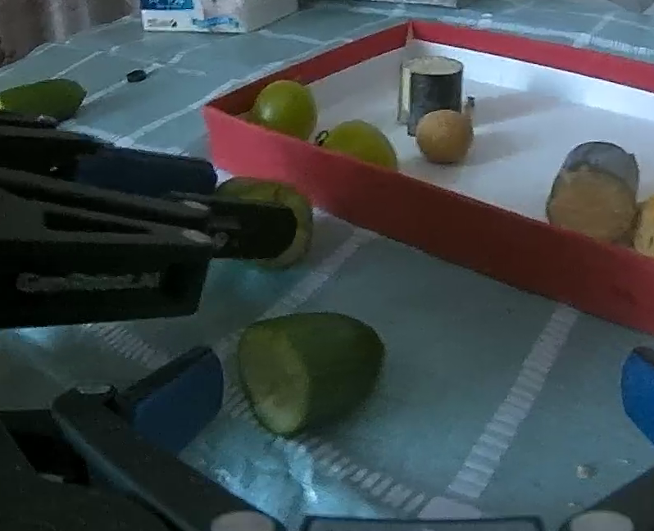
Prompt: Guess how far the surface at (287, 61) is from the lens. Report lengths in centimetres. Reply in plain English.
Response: 44.7 cm, roughly.

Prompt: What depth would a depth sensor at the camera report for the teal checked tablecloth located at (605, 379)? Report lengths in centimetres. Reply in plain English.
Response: Its depth is about 17.9 cm.

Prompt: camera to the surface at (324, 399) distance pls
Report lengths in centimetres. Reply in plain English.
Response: Somewhere near 16.5 cm.

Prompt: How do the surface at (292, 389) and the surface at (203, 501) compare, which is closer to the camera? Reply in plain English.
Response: Closer: the surface at (203, 501)

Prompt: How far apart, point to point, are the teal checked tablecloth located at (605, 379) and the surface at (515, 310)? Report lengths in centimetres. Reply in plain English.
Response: It comes to 4.3 cm.

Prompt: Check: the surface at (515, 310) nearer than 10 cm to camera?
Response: No

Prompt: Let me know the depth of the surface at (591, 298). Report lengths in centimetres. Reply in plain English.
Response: Approximately 19.6 cm.

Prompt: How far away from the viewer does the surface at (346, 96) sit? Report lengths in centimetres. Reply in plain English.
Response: It's roughly 36.5 cm from the lens.

